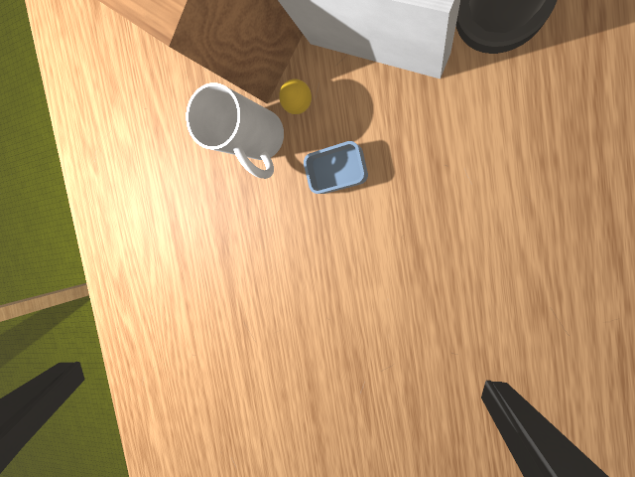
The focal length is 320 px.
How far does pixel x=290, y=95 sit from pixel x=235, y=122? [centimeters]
around 9.0 cm
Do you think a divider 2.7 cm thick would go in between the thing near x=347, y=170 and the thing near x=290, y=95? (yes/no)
yes
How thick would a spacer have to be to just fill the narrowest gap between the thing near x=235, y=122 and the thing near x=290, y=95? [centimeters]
around 1.6 cm
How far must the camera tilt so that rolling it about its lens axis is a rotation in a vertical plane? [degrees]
around 70 degrees
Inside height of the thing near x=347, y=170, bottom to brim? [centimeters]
around 2.5 cm
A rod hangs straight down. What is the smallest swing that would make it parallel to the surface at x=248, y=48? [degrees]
around 0 degrees
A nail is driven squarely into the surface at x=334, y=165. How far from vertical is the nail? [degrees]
around 0 degrees
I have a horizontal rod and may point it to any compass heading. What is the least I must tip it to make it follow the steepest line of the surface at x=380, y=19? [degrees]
around 90 degrees
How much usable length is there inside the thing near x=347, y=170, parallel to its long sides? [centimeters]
around 6.2 cm
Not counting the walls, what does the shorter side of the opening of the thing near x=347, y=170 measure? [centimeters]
around 4.2 cm
